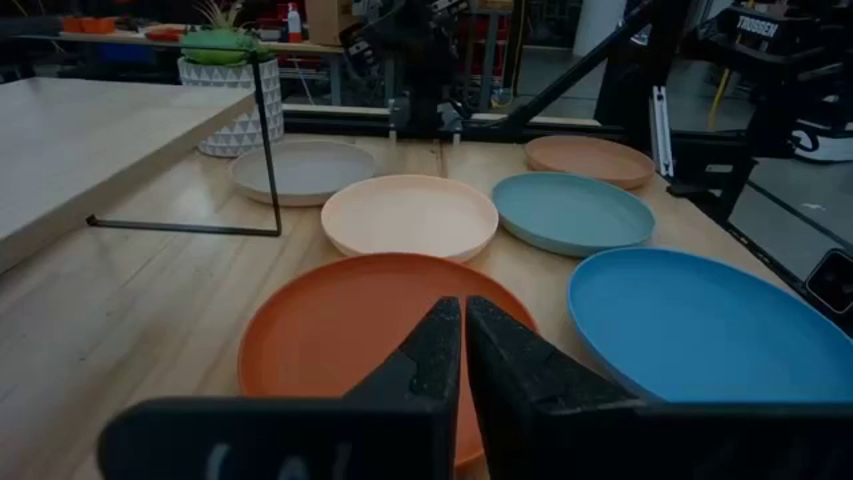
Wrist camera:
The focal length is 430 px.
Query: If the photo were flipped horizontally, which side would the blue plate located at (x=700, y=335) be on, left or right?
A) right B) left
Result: B) left
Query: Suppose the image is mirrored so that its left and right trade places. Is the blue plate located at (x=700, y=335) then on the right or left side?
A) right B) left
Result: B) left
